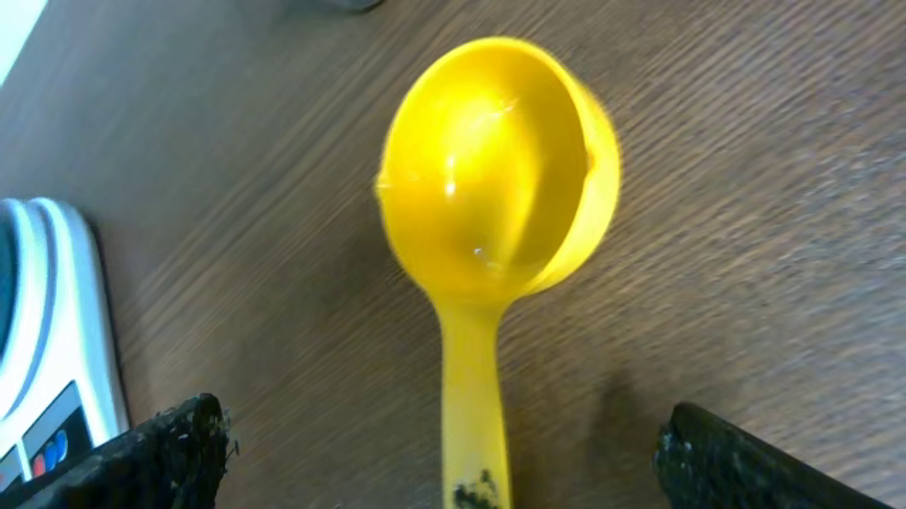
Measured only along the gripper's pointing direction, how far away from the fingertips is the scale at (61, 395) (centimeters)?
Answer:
Around 11.4 cm
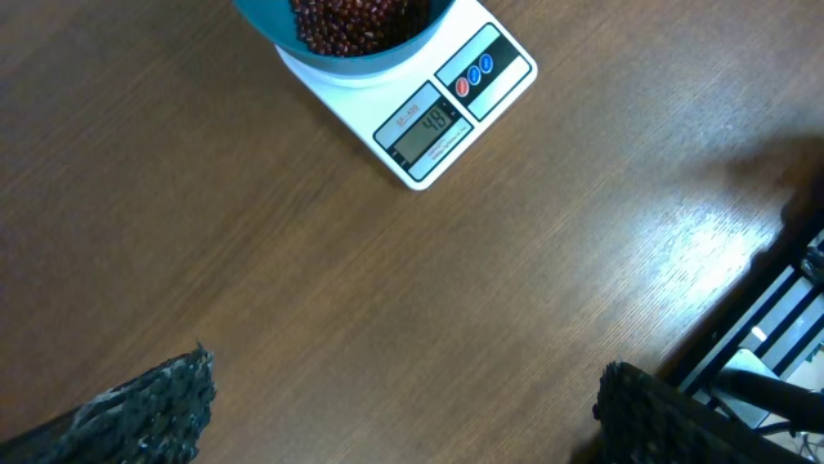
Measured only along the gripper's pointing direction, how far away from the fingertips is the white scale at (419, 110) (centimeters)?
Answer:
Around 28.7 cm
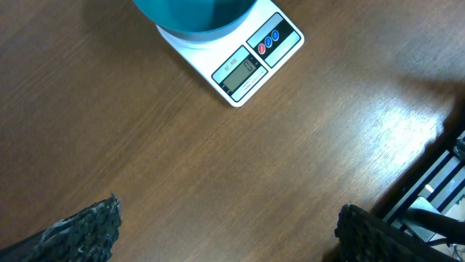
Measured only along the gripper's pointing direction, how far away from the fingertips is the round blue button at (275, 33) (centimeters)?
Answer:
Around 30.9 cm
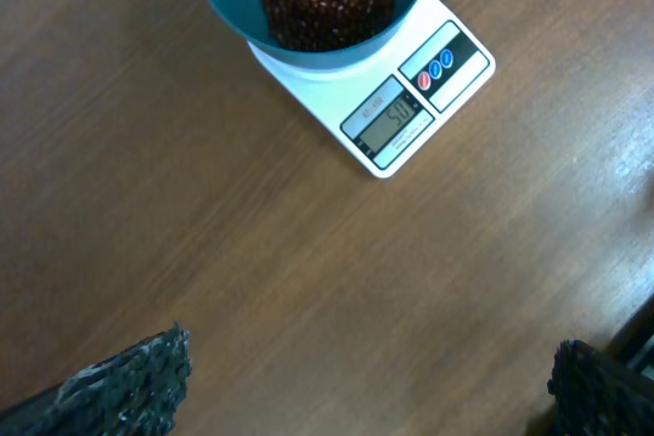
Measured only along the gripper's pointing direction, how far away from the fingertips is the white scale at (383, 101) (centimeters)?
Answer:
Around 28.7 cm
